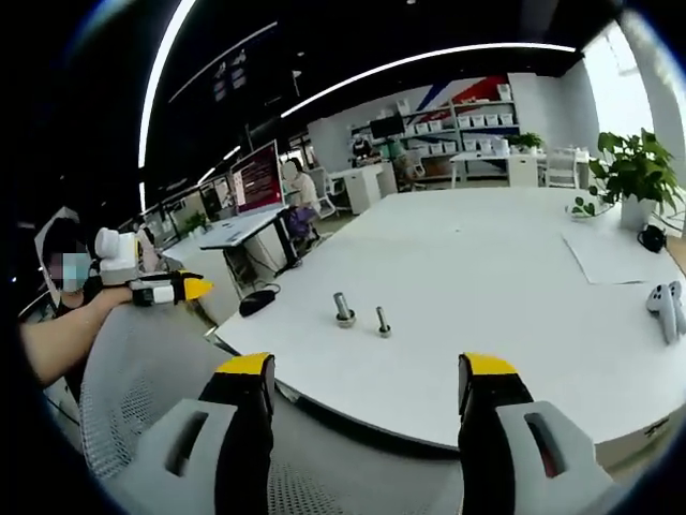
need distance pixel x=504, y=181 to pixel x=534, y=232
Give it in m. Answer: Estimated: 4.666 m.
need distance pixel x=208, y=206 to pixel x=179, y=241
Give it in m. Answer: Estimated: 1.855 m.
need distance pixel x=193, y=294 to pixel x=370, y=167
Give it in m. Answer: Estimated: 4.090 m.
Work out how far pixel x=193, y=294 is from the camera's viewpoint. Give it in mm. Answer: Its depth is about 274 mm.
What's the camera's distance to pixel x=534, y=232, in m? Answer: It's about 0.511 m away.
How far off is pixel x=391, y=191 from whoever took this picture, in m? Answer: Roughly 4.384 m from the viewpoint.
